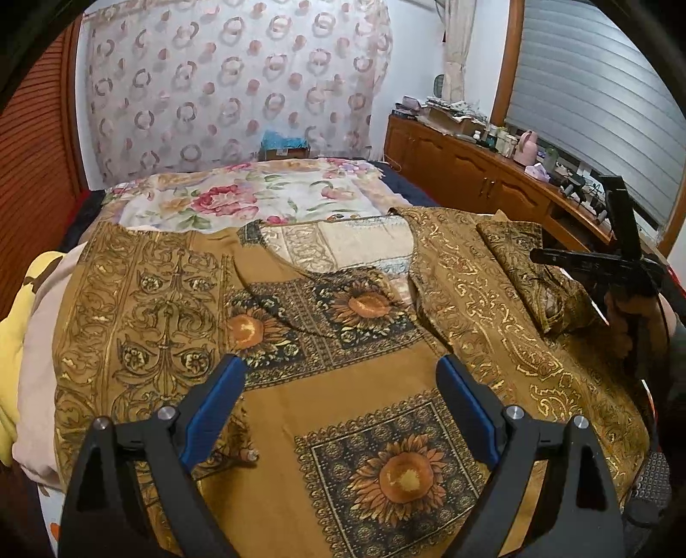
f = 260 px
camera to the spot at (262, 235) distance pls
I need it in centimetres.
About 26.9cm.
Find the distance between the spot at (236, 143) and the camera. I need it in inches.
About 62.7in.
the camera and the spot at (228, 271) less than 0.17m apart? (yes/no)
No.
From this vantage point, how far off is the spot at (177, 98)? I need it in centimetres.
About 117.3cm.
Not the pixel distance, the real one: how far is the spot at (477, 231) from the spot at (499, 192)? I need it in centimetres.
About 116.6cm.
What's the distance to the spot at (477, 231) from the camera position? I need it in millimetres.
About 333mm.
